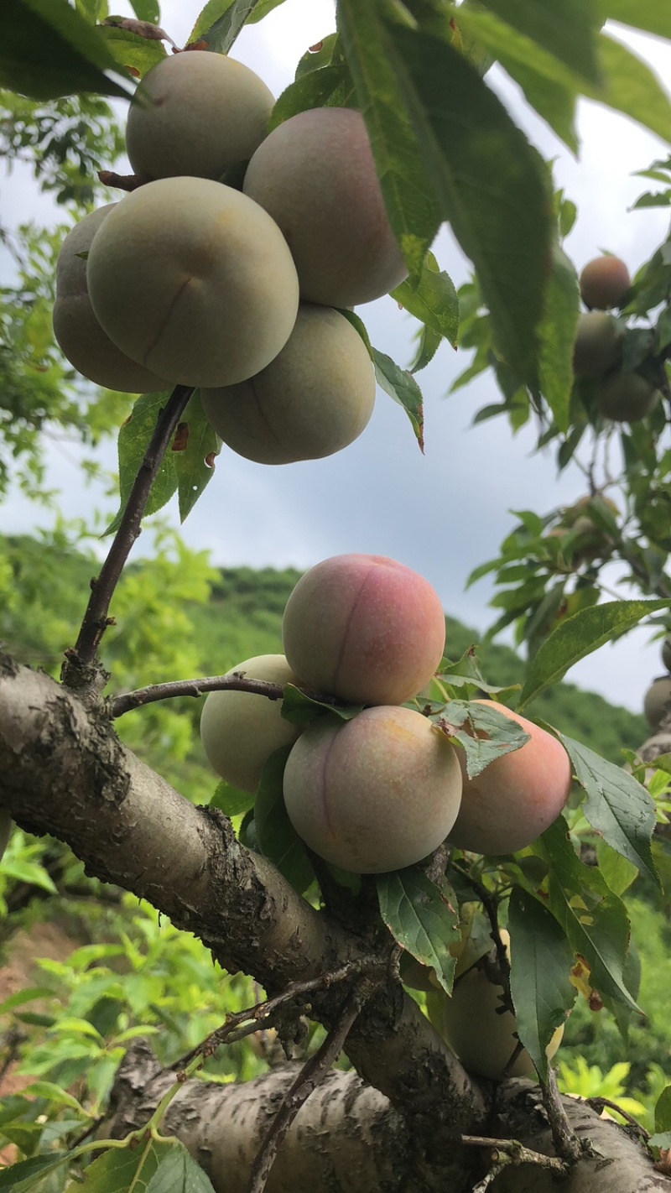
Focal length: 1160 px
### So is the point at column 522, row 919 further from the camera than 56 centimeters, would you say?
No.

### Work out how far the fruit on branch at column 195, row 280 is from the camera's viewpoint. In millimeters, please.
294 millimeters.

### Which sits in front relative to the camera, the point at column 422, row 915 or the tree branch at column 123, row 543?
The tree branch at column 123, row 543.

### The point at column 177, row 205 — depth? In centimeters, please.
29.5 centimeters.

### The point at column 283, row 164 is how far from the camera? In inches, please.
12.4 inches.

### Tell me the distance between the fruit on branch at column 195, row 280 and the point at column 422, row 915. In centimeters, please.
20.4 centimeters.

